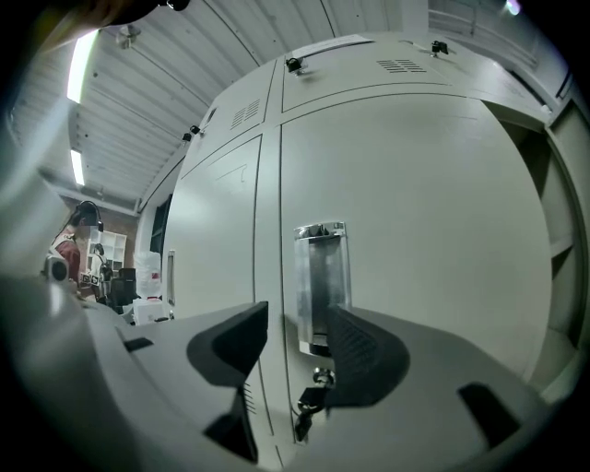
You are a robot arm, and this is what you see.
- The surface at (342, 142) and the surface at (250, 183): which one is nearer to the camera? Format: JSON
- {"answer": "surface at (342, 142)"}
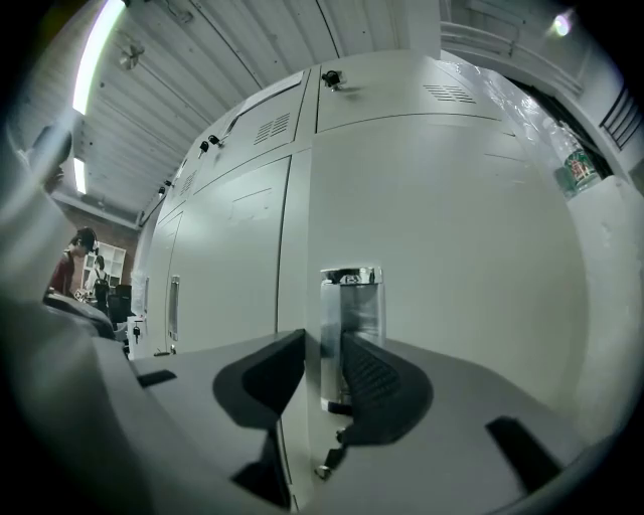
- The surface at (425, 301) and the handle near (355, 301): which one is nearer to the camera? Format: JSON
- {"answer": "surface at (425, 301)"}
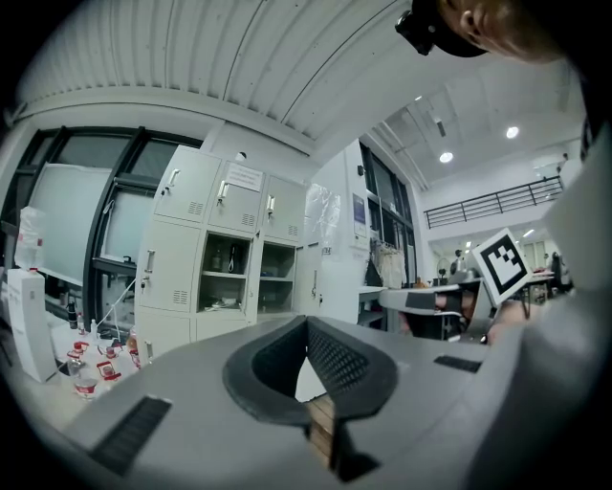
- The surface at (318, 261) and the lockers near (230, 258): which one is nearer to the camera? Format: JSON
- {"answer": "surface at (318, 261)"}
